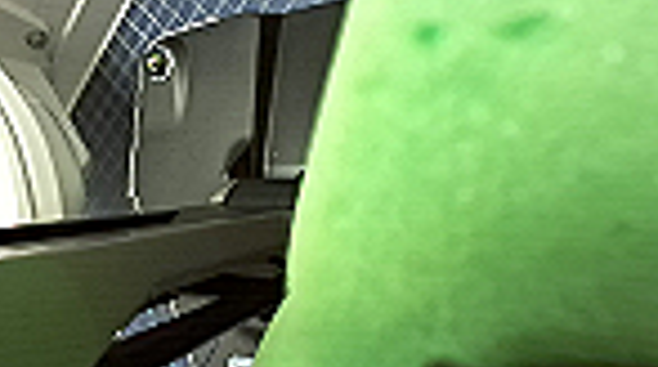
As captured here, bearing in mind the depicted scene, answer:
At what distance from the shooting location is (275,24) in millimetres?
556

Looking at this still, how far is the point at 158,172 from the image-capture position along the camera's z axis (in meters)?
0.578

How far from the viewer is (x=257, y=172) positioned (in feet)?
1.685

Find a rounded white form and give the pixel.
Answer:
(2, 163)

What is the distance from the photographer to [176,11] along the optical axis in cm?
91.8

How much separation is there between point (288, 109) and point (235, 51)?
115mm

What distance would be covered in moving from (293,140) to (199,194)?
153mm

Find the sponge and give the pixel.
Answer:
(512,172)

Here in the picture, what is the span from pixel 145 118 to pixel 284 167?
25.9cm

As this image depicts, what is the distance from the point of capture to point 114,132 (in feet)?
3.318

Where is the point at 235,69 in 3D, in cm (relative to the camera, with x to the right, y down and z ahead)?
(-13.0, -15.8, 53.8)

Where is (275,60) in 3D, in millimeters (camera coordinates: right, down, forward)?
(-76, -175, 553)

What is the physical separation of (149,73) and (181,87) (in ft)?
0.200

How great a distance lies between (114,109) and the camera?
1.007 m

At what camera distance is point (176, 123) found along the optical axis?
0.573 meters

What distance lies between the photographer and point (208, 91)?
553 millimetres
